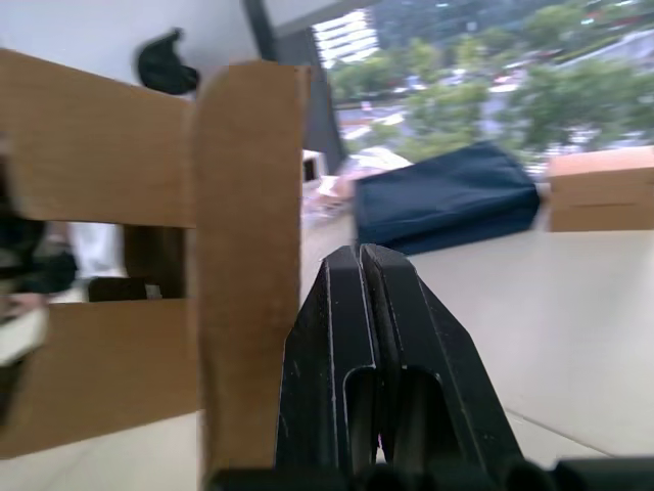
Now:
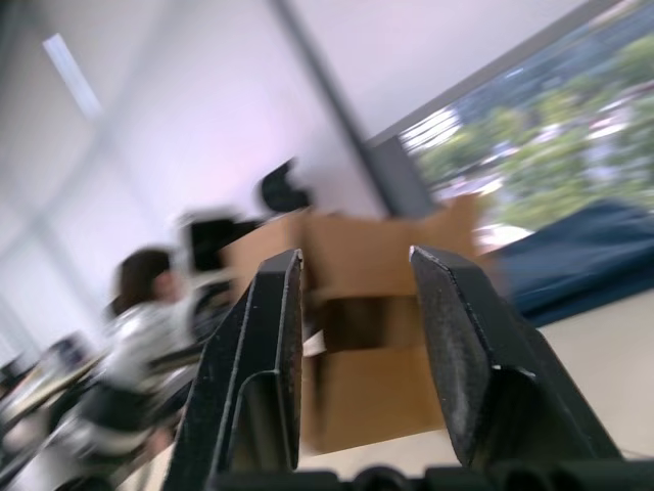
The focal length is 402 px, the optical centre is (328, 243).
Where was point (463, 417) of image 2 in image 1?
on the gripper
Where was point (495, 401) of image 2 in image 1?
on the gripper
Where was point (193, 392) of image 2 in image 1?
on the gripper
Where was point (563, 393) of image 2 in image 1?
on the gripper
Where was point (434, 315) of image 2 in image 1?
on the gripper
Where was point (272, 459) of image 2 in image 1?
on the gripper
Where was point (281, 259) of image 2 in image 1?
on the gripper
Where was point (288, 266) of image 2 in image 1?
on the gripper
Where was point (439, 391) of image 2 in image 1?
on the gripper
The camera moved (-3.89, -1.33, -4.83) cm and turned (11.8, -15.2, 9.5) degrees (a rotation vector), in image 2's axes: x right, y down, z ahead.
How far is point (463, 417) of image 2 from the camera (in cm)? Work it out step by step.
Match in image 1: it moves with the camera, so can't triangulate
Estimated depth ≈ 6.9 cm
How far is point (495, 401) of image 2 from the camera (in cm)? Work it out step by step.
Match in image 1: it moves with the camera, so can't triangulate
Estimated depth ≈ 6.3 cm
